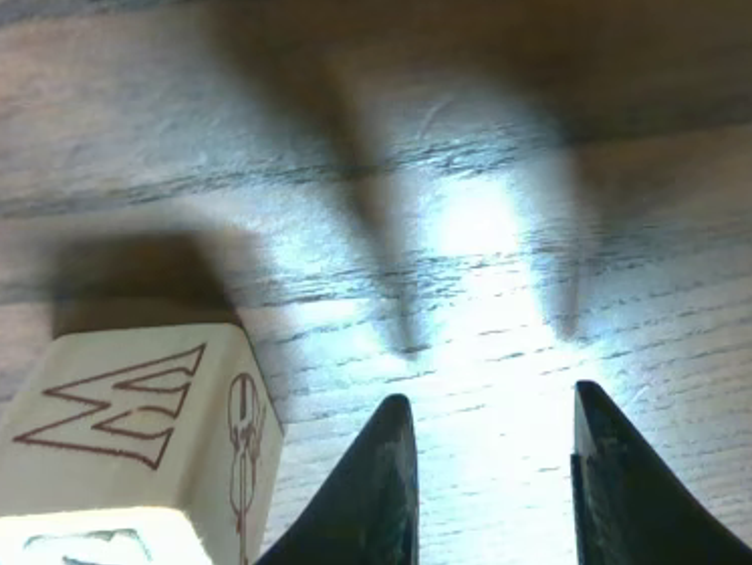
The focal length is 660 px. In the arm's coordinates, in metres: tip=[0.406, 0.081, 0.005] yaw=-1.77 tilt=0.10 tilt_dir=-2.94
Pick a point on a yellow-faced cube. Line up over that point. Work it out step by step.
Yellow-faced cube: pixel (121, 469)
Where the gripper would land: (471, 375)
Gap right in the image ≈ -0.044 m
Gap up in the image ≈ 0.009 m (as if seen from straight overhead; perspective puts the point's pixel below the landing spot)
Image right, in the arm's axes = (cos(yaw), sin(yaw)) = (cos(-1.77), sin(-1.77)) = (-0.198, -0.980)
Image up, in the arm's axes = (-sin(yaw), cos(yaw)) = (0.980, -0.198)
Move = gap right × image right + gap up × image up = -0.044 × (-0.198, -0.980) + 0.009 × (0.980, -0.198) = (0.018, 0.041) m
New position = tip + move = (0.406, 0.081) + (0.018, 0.041) = (0.424, 0.122) m
Length of the move = √(0.018² + 0.041²) = 0.045 m
Lined up to begin with (within 0.02 m)? 0.045 ≥ 0.02, so no
